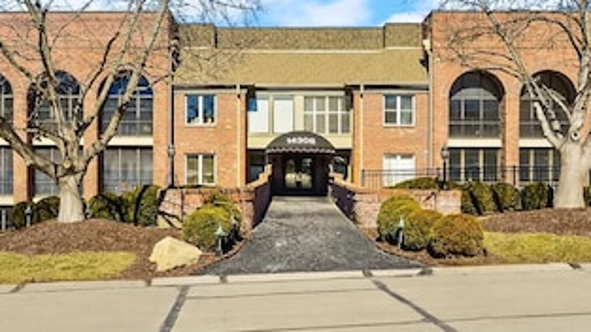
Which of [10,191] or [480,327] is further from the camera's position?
[10,191]

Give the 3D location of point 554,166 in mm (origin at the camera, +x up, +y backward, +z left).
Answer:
(-42, -35177, -13165)

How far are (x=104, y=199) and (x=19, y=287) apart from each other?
1057 cm

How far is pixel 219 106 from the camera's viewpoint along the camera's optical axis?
34259mm

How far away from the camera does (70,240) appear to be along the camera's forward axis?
14546 millimetres

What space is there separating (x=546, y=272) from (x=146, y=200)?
12.8 meters

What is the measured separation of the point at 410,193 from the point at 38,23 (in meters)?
9.88

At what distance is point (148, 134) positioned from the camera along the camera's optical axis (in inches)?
1383

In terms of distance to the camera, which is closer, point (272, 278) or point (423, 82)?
point (272, 278)

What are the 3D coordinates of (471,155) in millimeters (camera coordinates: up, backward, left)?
(534, -35203, -8919)

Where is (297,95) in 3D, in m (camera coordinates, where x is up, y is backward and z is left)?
(3.64, -35.81, -0.11)

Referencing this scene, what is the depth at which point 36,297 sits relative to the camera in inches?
414

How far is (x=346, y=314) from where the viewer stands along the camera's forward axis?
8484 millimetres

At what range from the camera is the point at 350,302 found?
924 cm

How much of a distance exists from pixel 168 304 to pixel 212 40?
99.7 feet

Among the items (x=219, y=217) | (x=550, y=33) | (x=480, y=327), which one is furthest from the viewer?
(x=550, y=33)

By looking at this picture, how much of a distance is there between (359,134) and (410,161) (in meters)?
2.82

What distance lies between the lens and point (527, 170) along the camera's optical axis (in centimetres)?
3507

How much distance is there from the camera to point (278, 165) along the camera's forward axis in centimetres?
3803

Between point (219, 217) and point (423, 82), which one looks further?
point (423, 82)

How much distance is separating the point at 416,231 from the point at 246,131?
71.9 ft

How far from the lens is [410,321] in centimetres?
786

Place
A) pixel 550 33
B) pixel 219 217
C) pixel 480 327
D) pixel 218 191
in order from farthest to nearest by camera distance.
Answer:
pixel 550 33
pixel 218 191
pixel 219 217
pixel 480 327
